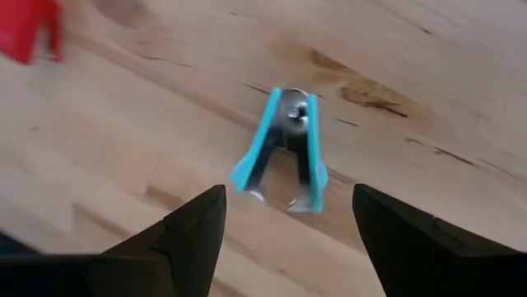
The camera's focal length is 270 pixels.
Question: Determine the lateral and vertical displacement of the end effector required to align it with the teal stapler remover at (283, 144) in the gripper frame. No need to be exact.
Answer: 0 cm to the left; 1 cm up.

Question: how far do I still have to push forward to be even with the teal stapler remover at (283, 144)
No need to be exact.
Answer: 3 cm.

